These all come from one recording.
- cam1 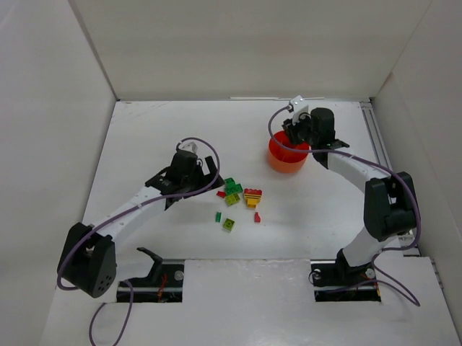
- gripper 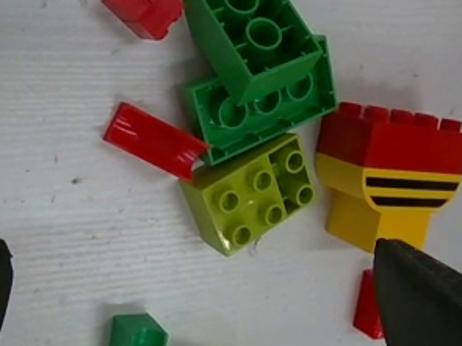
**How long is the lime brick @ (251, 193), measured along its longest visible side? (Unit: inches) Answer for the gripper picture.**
around 2.0 inches

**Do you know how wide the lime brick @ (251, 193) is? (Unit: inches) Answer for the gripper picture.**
around 1.3 inches

